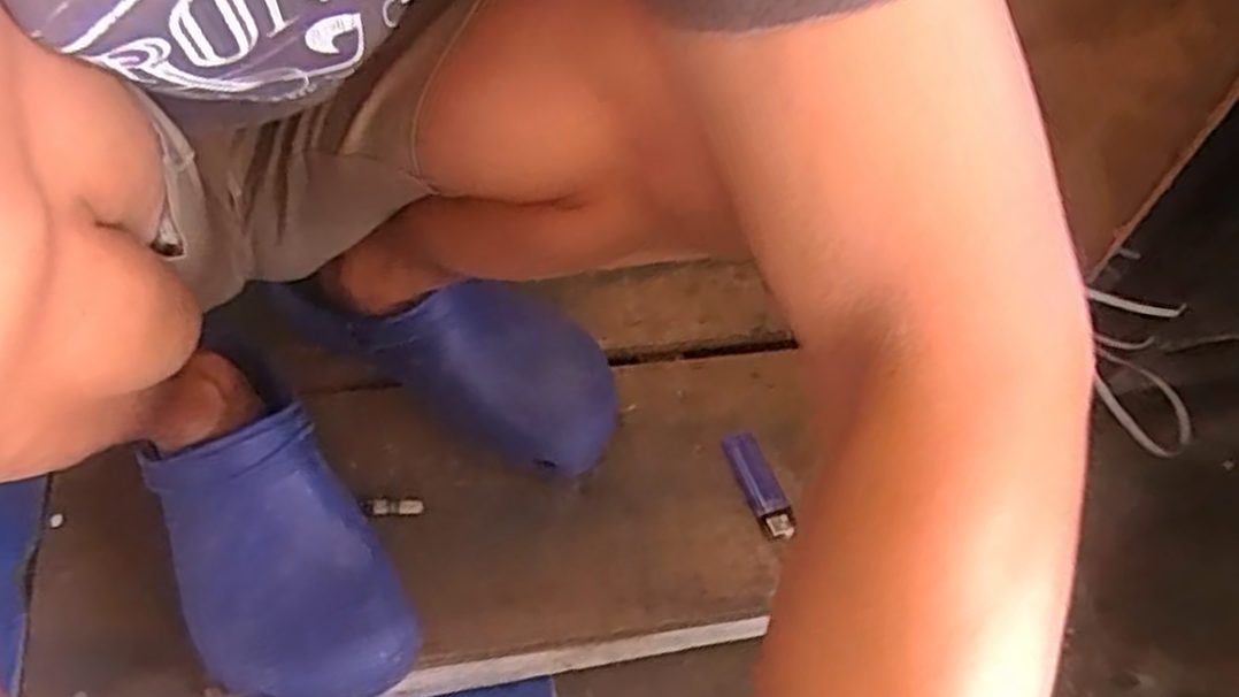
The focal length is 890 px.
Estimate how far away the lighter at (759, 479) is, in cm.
62.3
